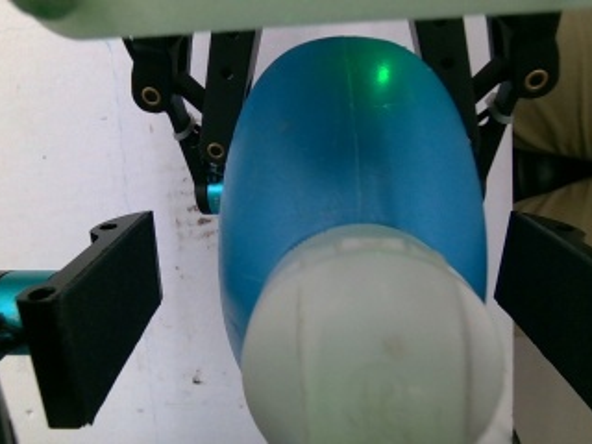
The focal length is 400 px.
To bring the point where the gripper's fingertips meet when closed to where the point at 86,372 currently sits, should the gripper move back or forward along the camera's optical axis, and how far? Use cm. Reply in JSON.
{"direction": "back", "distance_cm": 4.1}

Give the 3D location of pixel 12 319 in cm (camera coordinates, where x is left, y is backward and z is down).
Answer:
(5.1, -7.1, 1.7)

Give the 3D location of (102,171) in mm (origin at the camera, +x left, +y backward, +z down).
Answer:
(156, -319, -41)

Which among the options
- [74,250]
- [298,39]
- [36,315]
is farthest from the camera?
[74,250]

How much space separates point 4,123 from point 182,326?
0.723 ft

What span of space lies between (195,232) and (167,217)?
2.5cm

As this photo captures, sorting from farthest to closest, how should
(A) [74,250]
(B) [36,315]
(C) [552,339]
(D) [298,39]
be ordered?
1. (A) [74,250]
2. (D) [298,39]
3. (C) [552,339]
4. (B) [36,315]

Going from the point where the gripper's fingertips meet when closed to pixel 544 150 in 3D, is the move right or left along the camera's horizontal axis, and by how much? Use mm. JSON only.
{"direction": "right", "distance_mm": 287}

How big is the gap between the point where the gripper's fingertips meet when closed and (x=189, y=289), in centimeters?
23.8

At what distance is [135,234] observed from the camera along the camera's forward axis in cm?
9.1

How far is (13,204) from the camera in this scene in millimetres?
327

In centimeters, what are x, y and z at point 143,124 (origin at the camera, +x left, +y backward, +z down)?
(12.1, -31.4, -7.7)

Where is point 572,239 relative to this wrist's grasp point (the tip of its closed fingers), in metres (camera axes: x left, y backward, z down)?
(-0.049, 0.028, -0.003)

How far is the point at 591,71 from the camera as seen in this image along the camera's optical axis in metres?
0.402

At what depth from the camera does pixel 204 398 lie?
1.097ft

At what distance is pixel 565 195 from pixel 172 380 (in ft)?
1.539

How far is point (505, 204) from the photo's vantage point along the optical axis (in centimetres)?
30.5

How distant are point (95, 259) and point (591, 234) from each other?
0.499m

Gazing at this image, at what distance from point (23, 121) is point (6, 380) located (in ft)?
0.735

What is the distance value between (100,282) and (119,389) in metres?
0.314

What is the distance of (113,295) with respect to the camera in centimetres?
8.1

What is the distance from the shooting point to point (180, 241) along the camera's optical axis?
322 millimetres

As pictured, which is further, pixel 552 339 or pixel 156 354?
pixel 156 354

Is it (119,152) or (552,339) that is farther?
(119,152)

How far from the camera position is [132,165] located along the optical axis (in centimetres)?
31.8

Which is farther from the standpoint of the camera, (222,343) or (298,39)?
(222,343)

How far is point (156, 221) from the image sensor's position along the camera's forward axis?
0.321 metres
